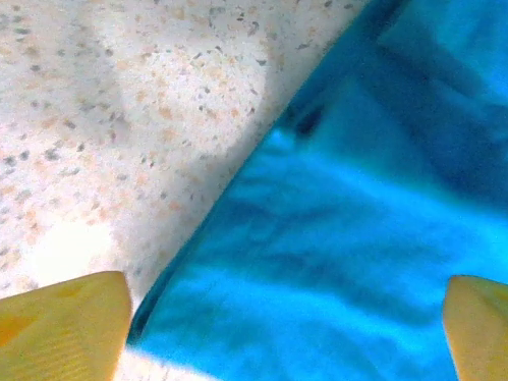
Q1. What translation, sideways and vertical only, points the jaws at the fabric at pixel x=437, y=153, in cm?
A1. You'd go 4.9 cm right and 1.3 cm up.

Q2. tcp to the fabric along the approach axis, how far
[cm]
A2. Around 4.8 cm to go.

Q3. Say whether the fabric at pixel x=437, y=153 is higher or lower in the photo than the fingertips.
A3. In the photo, the fabric at pixel x=437, y=153 appears higher than the fingertips.

